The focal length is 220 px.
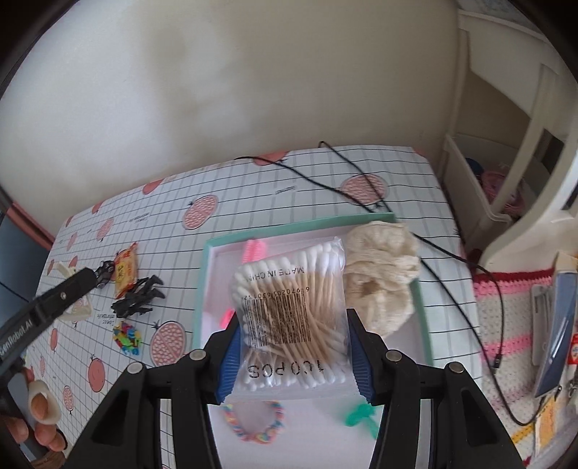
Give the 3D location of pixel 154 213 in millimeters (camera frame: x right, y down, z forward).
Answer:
(-277, -83, 376)

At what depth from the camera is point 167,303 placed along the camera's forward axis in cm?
27.1

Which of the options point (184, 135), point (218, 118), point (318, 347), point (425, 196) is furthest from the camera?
point (184, 135)

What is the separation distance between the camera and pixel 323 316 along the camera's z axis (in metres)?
0.10

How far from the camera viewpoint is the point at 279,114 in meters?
0.37

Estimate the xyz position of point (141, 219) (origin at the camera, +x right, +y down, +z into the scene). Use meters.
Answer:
(-0.316, -0.074, 0.379)

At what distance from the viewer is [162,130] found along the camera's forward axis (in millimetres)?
385

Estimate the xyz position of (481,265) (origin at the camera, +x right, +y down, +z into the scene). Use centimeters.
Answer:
(22.5, 1.3, 19.5)

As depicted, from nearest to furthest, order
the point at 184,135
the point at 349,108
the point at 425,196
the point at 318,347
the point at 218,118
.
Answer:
the point at 318,347 < the point at 425,196 < the point at 349,108 < the point at 218,118 < the point at 184,135

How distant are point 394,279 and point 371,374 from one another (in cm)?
12.6

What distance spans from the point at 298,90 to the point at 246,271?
37.1cm

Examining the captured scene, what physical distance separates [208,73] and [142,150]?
28.2 cm

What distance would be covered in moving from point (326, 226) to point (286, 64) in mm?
297

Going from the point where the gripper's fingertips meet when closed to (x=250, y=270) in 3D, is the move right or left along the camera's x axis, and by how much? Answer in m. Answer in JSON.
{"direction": "left", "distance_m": 0.023}

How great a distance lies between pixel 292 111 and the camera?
0.36 metres

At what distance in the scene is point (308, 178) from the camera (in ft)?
1.07

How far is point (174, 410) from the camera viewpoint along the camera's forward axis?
0.05 metres

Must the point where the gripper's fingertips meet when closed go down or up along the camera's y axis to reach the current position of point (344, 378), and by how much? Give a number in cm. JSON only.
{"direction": "down", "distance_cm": 2.1}

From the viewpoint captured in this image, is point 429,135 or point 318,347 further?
point 429,135

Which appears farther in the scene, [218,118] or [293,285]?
[218,118]

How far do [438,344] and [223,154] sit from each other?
20.84 inches

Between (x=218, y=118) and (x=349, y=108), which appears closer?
(x=349, y=108)

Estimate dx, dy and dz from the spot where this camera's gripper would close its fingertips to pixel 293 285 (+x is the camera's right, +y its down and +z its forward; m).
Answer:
(-0.001, -0.021, -0.020)

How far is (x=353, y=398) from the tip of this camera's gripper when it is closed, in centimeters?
12.6

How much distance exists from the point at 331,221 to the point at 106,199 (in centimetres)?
79.6

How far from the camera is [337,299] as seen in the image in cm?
10.6

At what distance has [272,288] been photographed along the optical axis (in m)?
0.11
